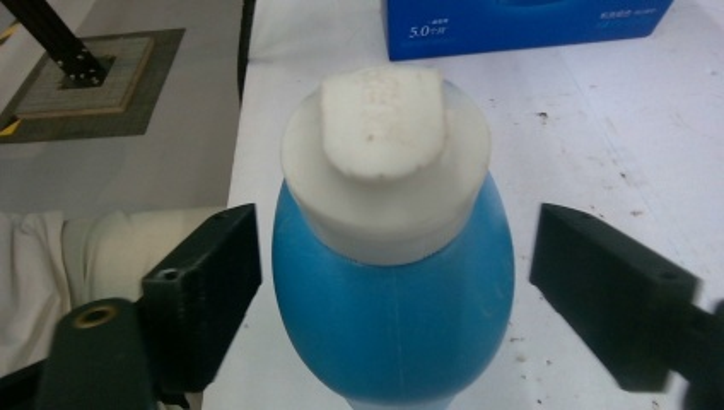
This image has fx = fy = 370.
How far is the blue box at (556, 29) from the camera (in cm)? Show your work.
Actual size ≈ 24.3 cm
Edges: (386, 29), (653, 29)
Size in pixels = 653 − 386 = 267 px
Depth = focal length × actual size ÷ size in pixels = 370 × 24.3 ÷ 267 = 33.7 cm
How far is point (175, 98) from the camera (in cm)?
128.8
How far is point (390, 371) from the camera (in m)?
0.084
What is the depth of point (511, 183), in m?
0.271
